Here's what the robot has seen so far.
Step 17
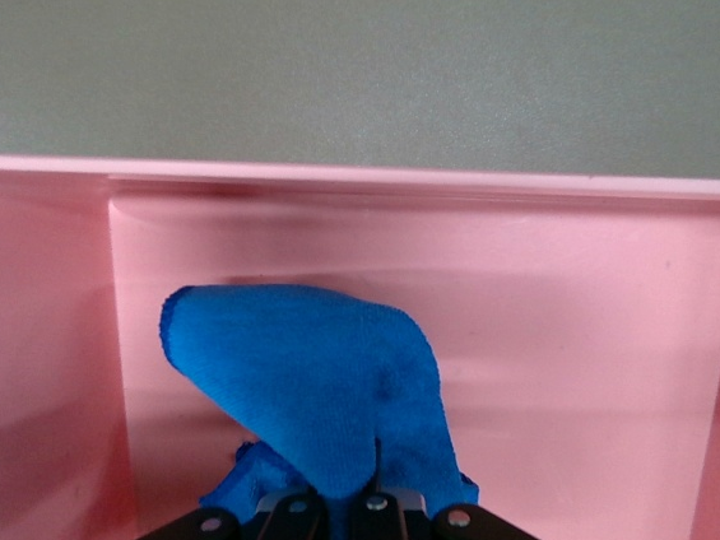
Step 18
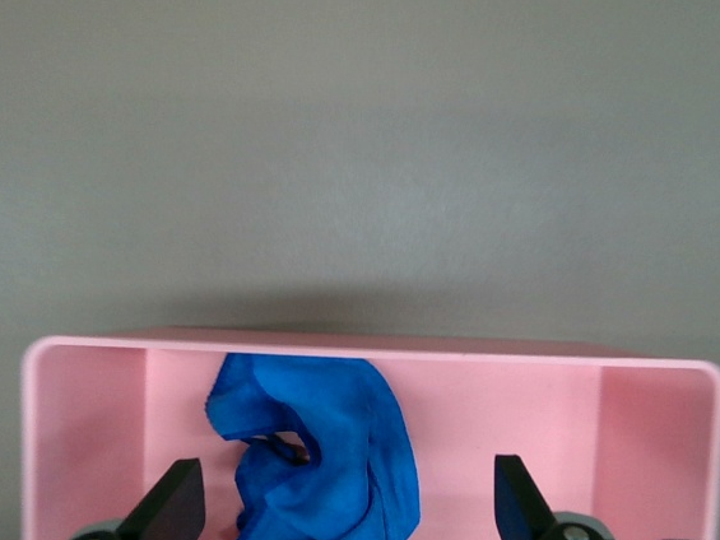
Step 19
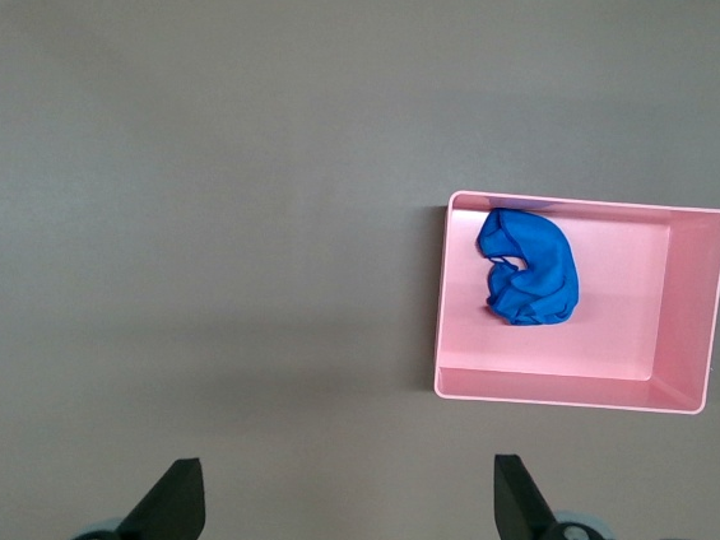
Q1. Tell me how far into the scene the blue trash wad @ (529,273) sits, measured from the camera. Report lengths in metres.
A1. 0.63

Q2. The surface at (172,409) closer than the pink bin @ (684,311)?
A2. Nope.

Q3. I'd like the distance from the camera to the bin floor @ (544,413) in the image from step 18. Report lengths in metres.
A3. 0.32

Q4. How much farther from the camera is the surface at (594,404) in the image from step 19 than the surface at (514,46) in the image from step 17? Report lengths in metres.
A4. 0.36

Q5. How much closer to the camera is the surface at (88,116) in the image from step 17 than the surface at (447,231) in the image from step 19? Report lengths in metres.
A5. 0.36

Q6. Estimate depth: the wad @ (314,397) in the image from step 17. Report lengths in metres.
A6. 0.14

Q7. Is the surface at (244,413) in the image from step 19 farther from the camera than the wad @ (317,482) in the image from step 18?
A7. Yep.

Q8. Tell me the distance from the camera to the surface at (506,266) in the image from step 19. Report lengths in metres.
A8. 0.65

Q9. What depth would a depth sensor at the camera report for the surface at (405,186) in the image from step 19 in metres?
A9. 0.66

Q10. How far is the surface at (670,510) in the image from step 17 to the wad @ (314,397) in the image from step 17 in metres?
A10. 0.23

